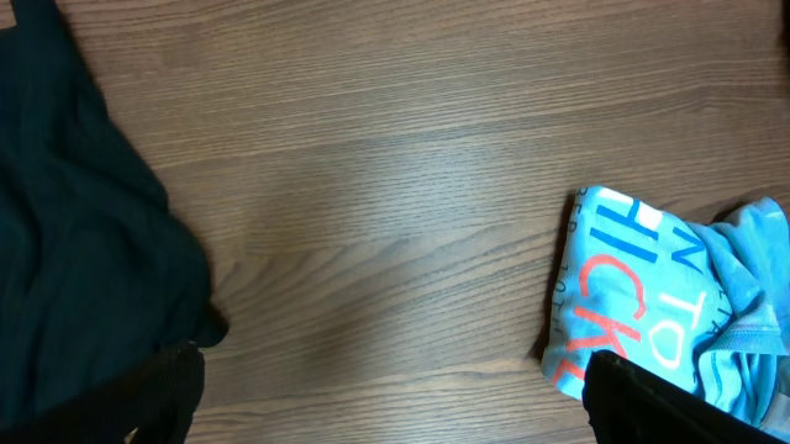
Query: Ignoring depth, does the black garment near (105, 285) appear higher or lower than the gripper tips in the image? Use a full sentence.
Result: The black garment near (105, 285) is higher in the image.
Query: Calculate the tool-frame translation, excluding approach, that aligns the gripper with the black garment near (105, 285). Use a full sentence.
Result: Aligning the claw with the black garment near (105, 285) in the gripper frame takes 225mm left and 106mm down.
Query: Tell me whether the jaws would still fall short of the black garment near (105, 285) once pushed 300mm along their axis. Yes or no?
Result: no
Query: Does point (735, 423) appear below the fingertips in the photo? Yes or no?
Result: Yes.
